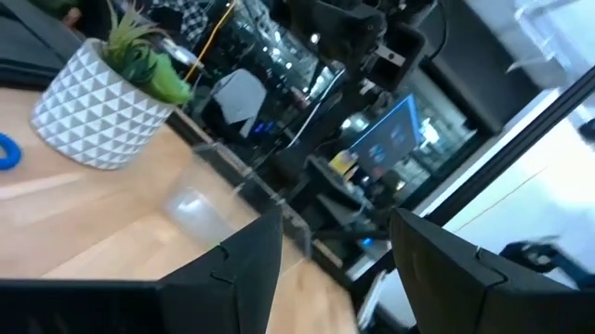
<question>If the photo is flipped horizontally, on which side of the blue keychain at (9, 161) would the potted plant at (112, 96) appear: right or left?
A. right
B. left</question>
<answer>B</answer>
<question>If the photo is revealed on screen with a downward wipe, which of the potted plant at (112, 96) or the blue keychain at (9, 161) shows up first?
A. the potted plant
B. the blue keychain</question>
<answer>A</answer>
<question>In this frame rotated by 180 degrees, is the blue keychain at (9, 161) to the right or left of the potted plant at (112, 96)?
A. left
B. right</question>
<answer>B</answer>
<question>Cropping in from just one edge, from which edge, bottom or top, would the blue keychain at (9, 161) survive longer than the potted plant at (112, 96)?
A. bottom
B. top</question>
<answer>B</answer>
